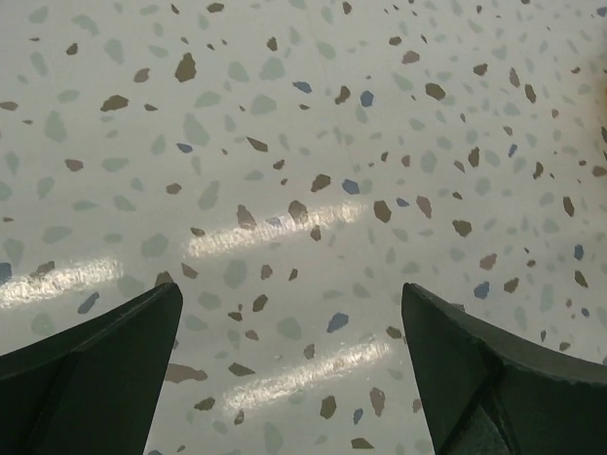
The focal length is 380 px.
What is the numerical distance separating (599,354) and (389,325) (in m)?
0.220

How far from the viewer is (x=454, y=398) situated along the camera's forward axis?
0.096 meters

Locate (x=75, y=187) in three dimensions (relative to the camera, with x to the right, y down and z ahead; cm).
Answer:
(-15.3, -2.7, 25.5)

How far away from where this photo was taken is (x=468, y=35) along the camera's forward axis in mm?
368

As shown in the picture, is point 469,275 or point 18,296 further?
point 469,275

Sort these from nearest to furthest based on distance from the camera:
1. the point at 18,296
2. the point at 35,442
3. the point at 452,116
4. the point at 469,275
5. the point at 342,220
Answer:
1. the point at 35,442
2. the point at 18,296
3. the point at 342,220
4. the point at 469,275
5. the point at 452,116

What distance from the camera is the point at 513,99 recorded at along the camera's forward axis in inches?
14.58

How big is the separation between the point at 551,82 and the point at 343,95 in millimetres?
238

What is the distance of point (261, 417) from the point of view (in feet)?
0.858

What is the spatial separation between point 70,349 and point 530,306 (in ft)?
1.184

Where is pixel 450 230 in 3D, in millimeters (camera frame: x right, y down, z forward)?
(128, 3, 326)

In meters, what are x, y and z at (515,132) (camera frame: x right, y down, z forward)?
(0.207, -0.092, 0.364)

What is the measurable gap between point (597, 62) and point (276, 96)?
1.219ft

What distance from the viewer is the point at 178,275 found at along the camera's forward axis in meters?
0.263

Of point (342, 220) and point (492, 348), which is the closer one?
point (492, 348)

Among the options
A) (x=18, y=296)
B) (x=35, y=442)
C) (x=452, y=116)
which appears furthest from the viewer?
(x=452, y=116)

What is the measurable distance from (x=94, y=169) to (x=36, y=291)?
8.7cm

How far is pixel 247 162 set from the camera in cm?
28.9

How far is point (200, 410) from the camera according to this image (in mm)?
252

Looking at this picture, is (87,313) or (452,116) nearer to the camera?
(87,313)

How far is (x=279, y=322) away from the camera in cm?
27.5

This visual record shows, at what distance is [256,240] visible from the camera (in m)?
0.281

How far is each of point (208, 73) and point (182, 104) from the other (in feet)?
0.110
